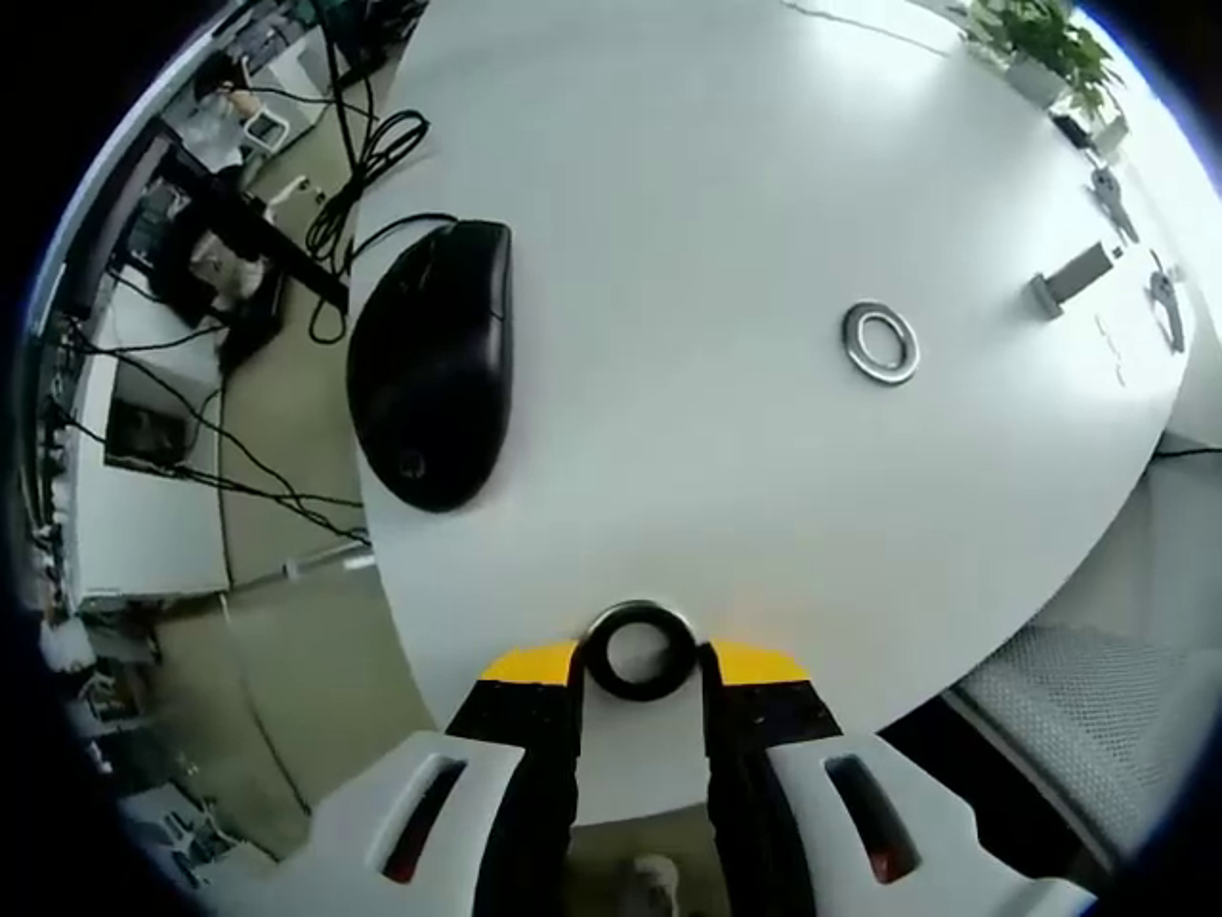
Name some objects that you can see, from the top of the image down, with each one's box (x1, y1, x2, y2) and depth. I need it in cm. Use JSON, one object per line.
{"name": "black computer mouse", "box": [348, 220, 512, 512], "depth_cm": 12.1}
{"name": "silver metal ring", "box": [842, 302, 920, 386], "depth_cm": 14.5}

